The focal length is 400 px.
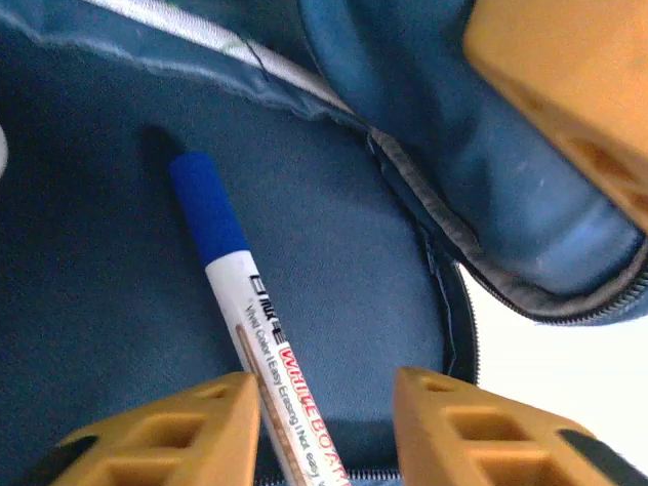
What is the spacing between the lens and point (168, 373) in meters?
0.12

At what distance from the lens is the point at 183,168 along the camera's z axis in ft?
0.40

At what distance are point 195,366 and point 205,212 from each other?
46 millimetres

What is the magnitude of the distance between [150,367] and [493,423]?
9.0 cm

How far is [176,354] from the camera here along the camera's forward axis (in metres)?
0.12

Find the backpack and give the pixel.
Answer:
(405, 100)

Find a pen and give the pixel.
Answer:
(242,295)

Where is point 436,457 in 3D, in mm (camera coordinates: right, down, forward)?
(17, 33, 61)

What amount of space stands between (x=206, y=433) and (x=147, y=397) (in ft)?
0.18

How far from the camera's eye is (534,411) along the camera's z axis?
70 millimetres

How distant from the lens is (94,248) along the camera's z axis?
11.2cm

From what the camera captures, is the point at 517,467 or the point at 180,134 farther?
the point at 180,134

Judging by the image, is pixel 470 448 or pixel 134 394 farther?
pixel 134 394

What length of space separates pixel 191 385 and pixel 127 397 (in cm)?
1.7

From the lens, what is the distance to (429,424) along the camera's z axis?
0.07m

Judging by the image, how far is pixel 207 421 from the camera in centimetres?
6.9

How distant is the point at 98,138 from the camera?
0.392ft

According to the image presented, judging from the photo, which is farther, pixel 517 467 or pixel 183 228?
pixel 183 228

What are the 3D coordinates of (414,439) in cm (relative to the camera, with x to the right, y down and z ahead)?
(1.7, 3.6, 7.4)
